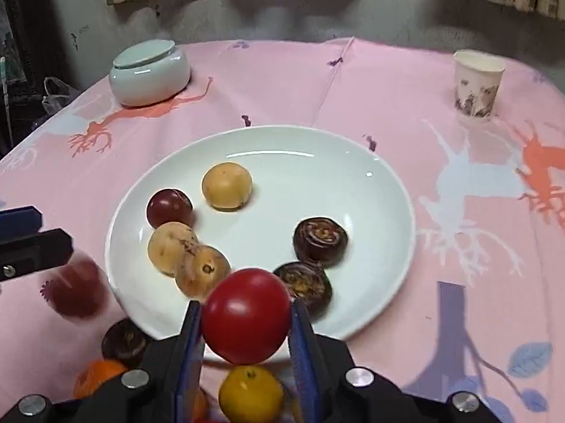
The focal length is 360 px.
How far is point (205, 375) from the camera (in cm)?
22.7
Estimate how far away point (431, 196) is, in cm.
31.4
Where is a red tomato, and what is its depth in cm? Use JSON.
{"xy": [247, 315], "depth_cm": 10.5}
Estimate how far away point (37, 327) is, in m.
0.269
